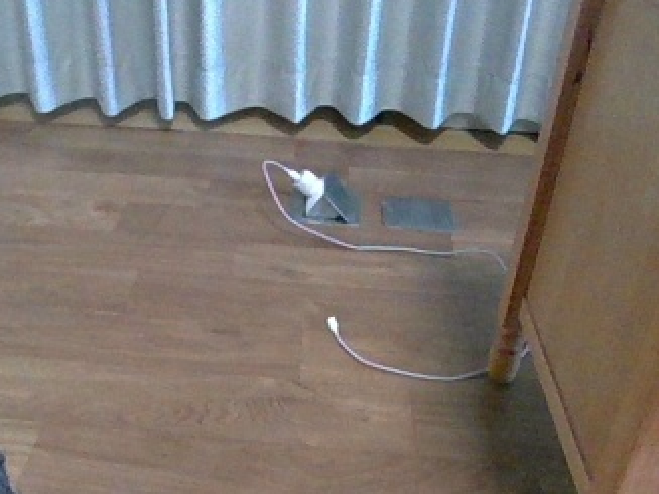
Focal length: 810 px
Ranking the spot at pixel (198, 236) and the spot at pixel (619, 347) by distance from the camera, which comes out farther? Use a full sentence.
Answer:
Measured from the camera, the farther of the spot at pixel (198, 236) and the spot at pixel (619, 347) is the spot at pixel (198, 236).
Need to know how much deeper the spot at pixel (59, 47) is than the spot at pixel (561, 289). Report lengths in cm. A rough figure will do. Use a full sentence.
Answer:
The front-to-back separation from the spot at pixel (561, 289) back to the spot at pixel (59, 47) is 82 centimeters.
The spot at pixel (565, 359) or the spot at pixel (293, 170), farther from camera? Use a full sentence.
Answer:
As for the spot at pixel (565, 359) and the spot at pixel (293, 170), the farther away is the spot at pixel (293, 170).
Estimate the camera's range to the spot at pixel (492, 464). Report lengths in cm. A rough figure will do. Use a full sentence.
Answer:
The z-distance from the camera to the spot at pixel (492, 464) is 89 centimeters.
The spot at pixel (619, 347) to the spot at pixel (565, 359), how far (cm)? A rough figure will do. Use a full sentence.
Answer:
The real-world distance between the spot at pixel (619, 347) and the spot at pixel (565, 359) is approximately 16 centimeters.
